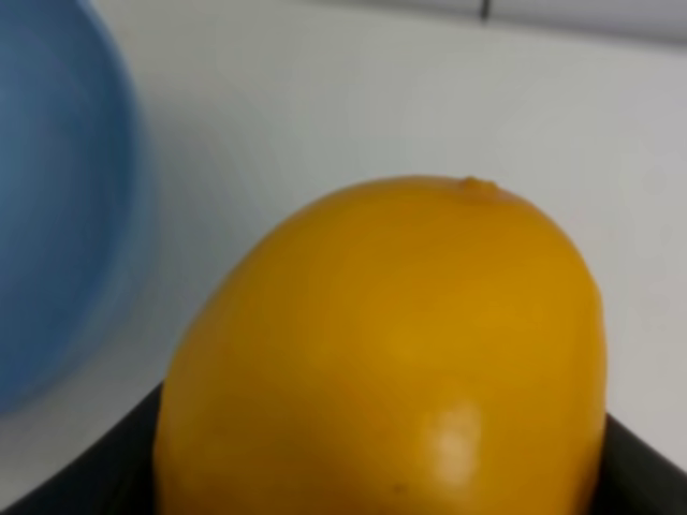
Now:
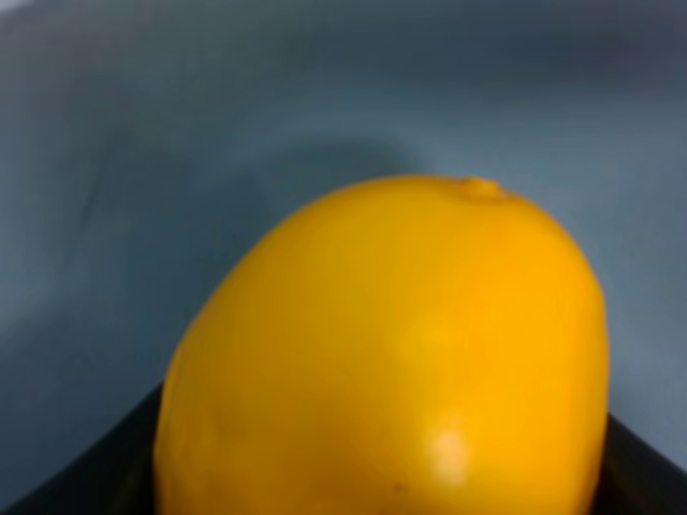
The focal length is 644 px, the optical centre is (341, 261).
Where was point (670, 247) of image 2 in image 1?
[140, 101]
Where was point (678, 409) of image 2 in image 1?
[152, 166]
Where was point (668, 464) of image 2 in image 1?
on the gripper
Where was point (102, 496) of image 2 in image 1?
on the gripper
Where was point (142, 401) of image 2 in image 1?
on the gripper
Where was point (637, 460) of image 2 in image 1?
on the gripper
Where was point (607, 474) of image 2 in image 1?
on the gripper
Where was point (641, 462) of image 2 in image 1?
on the gripper
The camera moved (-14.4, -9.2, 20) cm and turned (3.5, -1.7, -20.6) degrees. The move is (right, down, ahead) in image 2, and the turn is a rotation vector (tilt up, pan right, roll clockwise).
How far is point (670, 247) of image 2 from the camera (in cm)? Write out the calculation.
Same point in image 1: (140, 101)
Lens distortion: small
Corrected for the turn = (140, 101) rotated by (-3.5, 1.7, 20.6) degrees = (224, 87)
Disparity in x = 224 − 670 = -446 px
Pixels from centre = 224 − 341 = -117 px
Depth = (focal length × move right − pixels from centre × move ahead) / disparity = (644 × (-14.4) − (-117) × 20) / (-446) = (-9273.6 − (-2340)) / (-446) = -6933.6 / (-446) = 15.5 cm
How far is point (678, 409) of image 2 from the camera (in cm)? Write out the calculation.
Same point in image 1: (152, 166)
Lens distortion: small
Corrected for the turn = (152, 166) rotated by (-3.5, 1.7, 20.6) degrees = (212, 150)
Disparity in x = 212 − 678 = -466 px
Pixels from centre = 212 − 341 = -129 px
Depth = (focal length × move right − pixels from centre × move ahead) / disparity = (644 × (-14.4) − (-129) × 20) / (-466) = (-9273.6 − (-2580)) / (-466) = -6693.6 / (-466) = 14.4 cm
